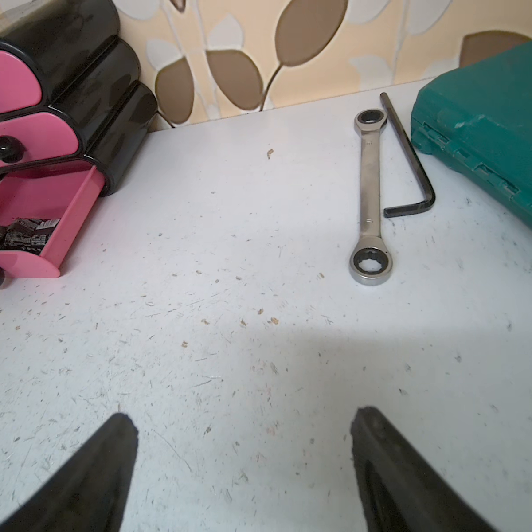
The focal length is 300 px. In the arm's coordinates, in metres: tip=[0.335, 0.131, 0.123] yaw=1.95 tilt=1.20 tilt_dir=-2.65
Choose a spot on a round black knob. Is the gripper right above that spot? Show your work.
Round black knob: pixel (8, 148)
Spot straight below the gripper: (290, 484)
Gap right in the picture: about -0.294 m
Gap up in the picture: about 0.305 m
Picture right, in the arm's axes = (cos(yaw), sin(yaw)) = (cos(1.95), sin(1.95)) = (-0.370, 0.929)
Picture up, in the arm's axes = (-sin(yaw), cos(yaw)) = (-0.929, -0.370)
Move = gap right * picture right + gap up * picture up = -0.294 * (-0.370, 0.929) + 0.305 * (-0.929, -0.370) = (-0.175, -0.386) m
New position = tip + move = (0.335, 0.131) + (-0.175, -0.386) = (0.160, -0.255) m
Length of the move = sqrt((-0.175)^2 + (-0.386)^2) = 0.424 m
Lined up (within 0.02 m)? 0.424 >= 0.02, so no
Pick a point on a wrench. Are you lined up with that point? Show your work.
Wrench: pixel (371, 257)
Spot straight below the gripper: (290, 484)
Gap right in the picture: about 0.086 m
Gap up in the picture: about 0.148 m
Picture right, in the arm's axes = (cos(yaw), sin(yaw)) = (cos(1.95), sin(1.95)) = (-0.370, 0.929)
Picture up, in the arm's axes = (-sin(yaw), cos(yaw)) = (-0.929, -0.370)
Move = gap right * picture right + gap up * picture up = 0.086 * (-0.370, 0.929) + 0.148 * (-0.929, -0.370) = (-0.169, 0.025) m
New position = tip + move = (0.335, 0.131) + (-0.169, 0.025) = (0.166, 0.156) m
Length of the move = sqrt((-0.169)^2 + 0.025^2) = 0.171 m
Lined up (within 0.02 m)? 0.171 >= 0.02, so no
